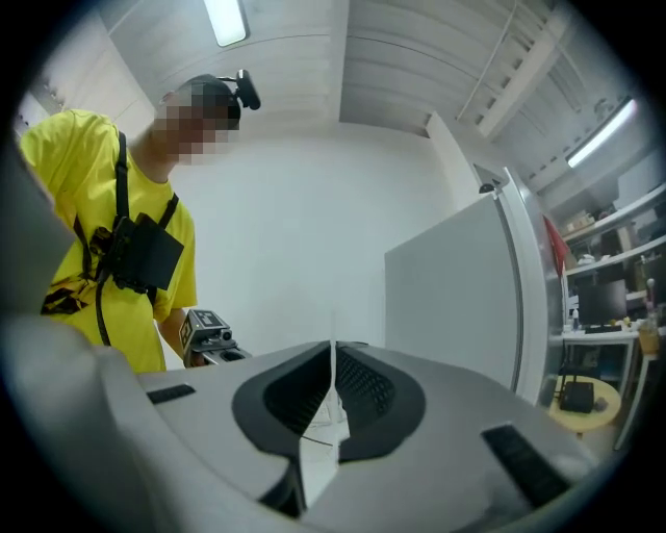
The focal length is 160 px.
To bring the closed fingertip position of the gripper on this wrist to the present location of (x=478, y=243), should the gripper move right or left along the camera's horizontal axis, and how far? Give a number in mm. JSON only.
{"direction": "right", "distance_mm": 341}

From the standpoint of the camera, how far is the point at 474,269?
295mm

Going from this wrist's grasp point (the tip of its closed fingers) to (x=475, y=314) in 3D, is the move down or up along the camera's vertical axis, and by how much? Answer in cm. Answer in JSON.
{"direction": "down", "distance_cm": 6.3}

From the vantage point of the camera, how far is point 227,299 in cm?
71.0

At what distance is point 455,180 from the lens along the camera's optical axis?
93.3 cm

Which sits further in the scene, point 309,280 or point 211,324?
point 309,280

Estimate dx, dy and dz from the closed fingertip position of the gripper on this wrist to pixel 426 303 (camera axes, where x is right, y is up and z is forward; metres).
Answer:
(0.292, -0.069, 0.329)

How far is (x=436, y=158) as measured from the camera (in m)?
1.088

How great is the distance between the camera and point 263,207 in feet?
2.804

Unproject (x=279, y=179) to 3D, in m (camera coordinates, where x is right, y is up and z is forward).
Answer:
(-0.348, 0.543, 0.915)

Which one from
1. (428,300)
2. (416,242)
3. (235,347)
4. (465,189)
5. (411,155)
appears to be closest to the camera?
(235,347)

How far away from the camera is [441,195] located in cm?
97.1

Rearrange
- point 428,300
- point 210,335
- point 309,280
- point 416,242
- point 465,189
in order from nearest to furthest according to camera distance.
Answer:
point 210,335 < point 428,300 < point 416,242 < point 309,280 < point 465,189

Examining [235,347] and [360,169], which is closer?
[235,347]

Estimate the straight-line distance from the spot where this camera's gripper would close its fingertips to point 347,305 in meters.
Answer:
0.660

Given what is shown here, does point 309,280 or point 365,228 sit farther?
point 365,228

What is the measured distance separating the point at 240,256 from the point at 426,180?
1342mm

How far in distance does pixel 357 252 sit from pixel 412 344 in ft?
1.656

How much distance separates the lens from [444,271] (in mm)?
380

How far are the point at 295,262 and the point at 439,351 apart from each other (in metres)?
0.694

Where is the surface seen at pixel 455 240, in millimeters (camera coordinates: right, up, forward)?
(320, 60, 352)

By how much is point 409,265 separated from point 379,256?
0.969 feet

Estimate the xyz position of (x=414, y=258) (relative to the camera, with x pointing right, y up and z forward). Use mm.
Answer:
(281, 18, 508)

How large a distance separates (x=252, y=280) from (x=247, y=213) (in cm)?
40.3

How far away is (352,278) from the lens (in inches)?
30.73

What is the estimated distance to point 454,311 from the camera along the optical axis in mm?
334

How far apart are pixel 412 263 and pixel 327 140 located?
1.153 m
